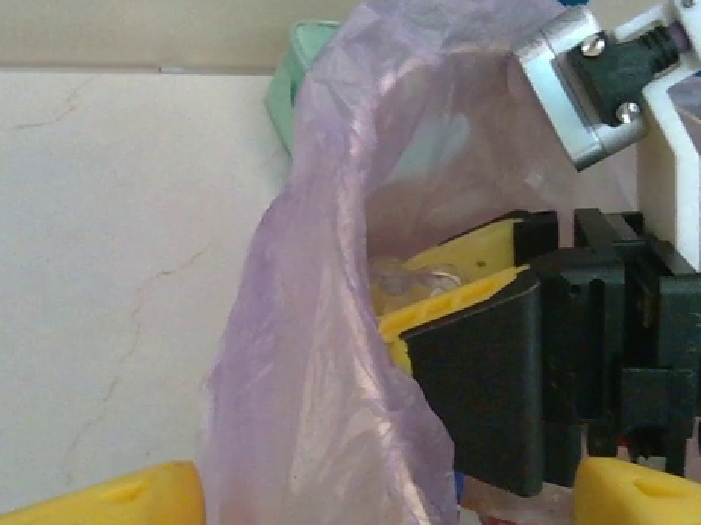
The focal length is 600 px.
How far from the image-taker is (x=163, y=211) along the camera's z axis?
48.7 centimetres

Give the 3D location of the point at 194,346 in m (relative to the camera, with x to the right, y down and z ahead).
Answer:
(-0.109, 0.059, 0.423)

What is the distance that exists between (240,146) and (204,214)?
10.3 cm

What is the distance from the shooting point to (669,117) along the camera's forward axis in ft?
0.49

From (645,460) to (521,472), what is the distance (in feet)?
0.11

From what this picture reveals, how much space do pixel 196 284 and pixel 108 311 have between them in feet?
0.22

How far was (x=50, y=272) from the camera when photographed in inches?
16.35

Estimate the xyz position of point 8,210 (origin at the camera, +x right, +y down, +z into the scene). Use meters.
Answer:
(-0.243, -0.037, 0.432)

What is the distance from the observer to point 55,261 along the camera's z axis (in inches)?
16.61

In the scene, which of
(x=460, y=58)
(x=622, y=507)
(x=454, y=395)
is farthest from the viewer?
(x=460, y=58)

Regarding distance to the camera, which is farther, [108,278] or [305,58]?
[305,58]

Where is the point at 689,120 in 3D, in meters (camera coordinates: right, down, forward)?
(0.142, -0.059, 0.242)

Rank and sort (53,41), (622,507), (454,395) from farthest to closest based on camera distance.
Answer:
(53,41)
(454,395)
(622,507)

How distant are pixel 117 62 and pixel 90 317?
0.31m

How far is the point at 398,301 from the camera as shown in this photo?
228 mm

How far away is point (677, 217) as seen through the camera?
0.15 meters

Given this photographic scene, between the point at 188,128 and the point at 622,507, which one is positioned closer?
the point at 622,507

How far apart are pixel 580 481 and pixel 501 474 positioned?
6.7cm

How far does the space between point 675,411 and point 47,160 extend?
1.550 feet

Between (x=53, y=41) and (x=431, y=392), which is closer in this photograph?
(x=431, y=392)

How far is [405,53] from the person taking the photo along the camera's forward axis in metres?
0.15

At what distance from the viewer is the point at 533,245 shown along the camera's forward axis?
218 mm

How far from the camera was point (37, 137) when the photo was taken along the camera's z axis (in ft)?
1.59
